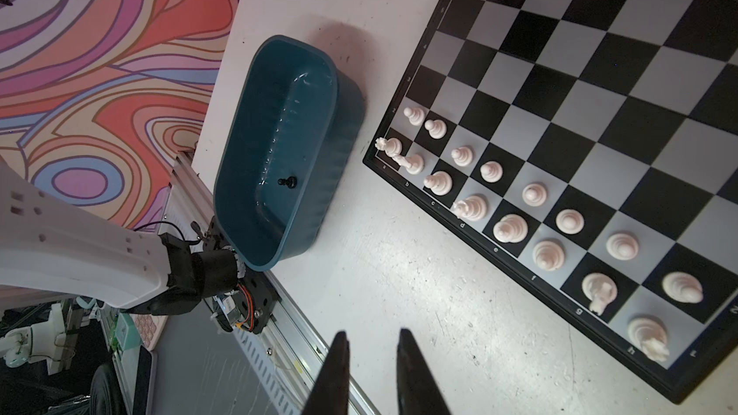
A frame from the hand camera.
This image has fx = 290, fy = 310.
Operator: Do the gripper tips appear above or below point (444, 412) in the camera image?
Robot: Above.
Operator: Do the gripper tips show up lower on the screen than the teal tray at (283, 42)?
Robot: Yes.
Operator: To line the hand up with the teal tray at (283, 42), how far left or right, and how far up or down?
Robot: Left by 9.6 cm, then up by 6.6 cm.
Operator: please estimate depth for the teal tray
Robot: Roughly 34.1 cm.
